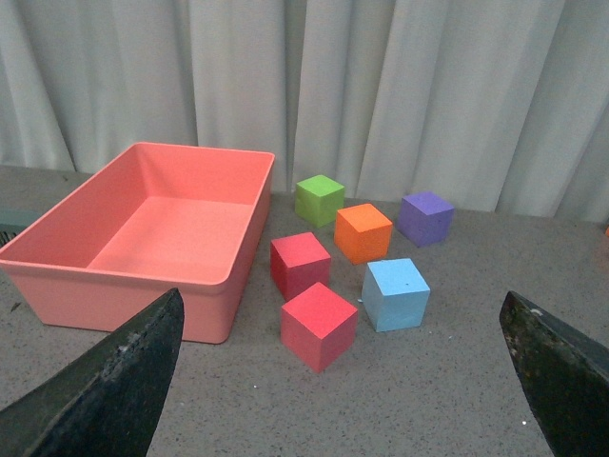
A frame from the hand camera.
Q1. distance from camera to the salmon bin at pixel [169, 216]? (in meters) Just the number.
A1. 0.639

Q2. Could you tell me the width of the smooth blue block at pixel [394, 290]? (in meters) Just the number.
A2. 0.086

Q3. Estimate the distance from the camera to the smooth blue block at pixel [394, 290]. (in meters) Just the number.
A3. 0.430

